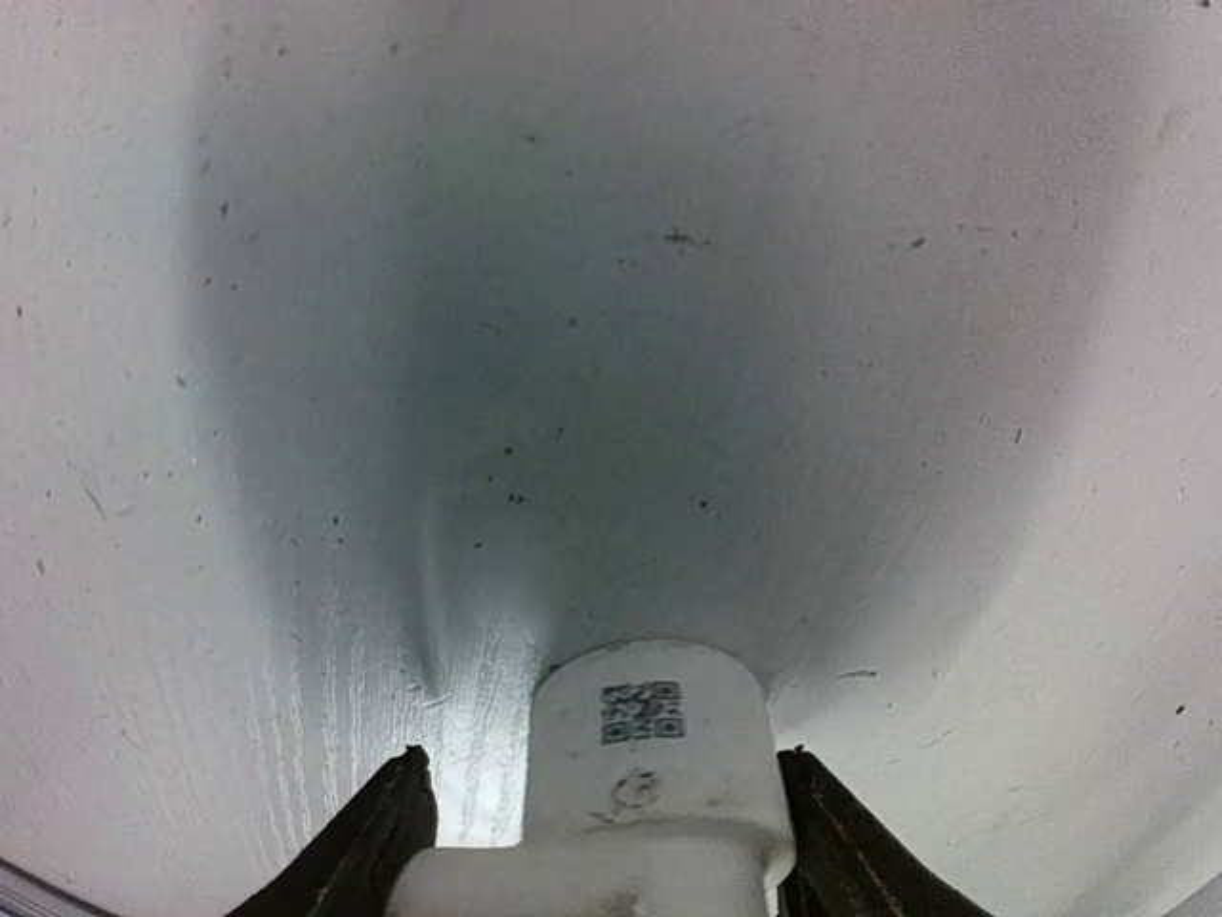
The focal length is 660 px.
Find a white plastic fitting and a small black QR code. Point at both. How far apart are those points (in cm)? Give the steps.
White plastic fitting: pixel (655, 793), depth ≈ 7.1 cm
Small black QR code: pixel (638, 711), depth ≈ 8.2 cm
Offset across the image ≈ 0.6 cm
Depth offset = 8.2 - 7.1 = 1.1 cm
Distance = √(offset across the image² + depth offset²) = √(0.6² + 1.1²) = 1.3 cm
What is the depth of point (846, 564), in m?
0.086
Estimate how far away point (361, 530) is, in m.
0.082
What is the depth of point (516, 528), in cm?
8.2
